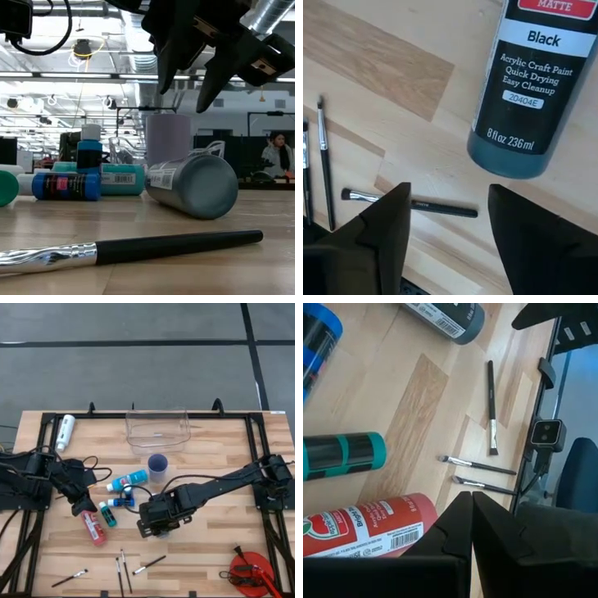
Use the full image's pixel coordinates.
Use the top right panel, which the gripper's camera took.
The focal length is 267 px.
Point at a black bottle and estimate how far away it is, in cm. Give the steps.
Location: (536, 74)
Opposite edges: (488, 57), (577, 96)
Size in the image = sqrt((577 - 488)**2 + (96 - 57)**2) = 97 px
Physical size ~ 4.6 cm
Depth = focal length * physical size / size in the image = 267 * 4.6 / 97 = 12.7 cm
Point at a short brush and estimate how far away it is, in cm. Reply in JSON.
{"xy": [444, 209], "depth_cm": 22.6}
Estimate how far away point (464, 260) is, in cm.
24.9
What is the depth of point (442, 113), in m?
0.20
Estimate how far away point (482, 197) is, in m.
0.21
